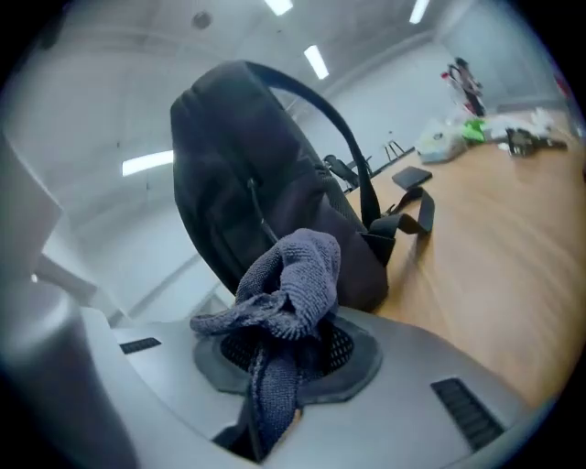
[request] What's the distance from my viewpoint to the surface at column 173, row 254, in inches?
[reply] The depth is 96.4 inches.
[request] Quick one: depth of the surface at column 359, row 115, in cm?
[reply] The surface at column 359, row 115 sits about 298.5 centimeters away.
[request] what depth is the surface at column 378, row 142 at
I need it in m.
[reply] I'd estimate 3.116 meters.
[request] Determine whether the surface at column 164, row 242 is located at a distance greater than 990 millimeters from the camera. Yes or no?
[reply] yes
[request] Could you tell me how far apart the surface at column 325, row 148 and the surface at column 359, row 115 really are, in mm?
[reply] My estimate is 1417 millimeters.
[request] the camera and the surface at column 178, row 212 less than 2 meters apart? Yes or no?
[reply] no
